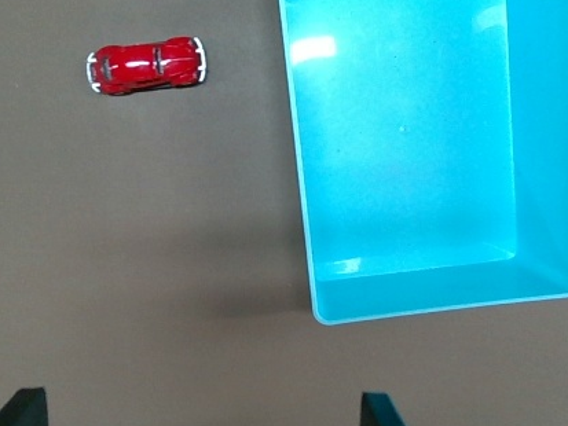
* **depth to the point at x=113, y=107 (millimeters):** 534
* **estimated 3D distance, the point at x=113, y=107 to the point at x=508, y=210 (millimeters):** 424
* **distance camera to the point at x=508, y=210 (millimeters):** 575
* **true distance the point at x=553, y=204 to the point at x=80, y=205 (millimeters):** 465
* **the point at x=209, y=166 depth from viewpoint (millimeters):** 549
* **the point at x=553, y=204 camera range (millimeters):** 510
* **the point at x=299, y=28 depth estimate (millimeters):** 533
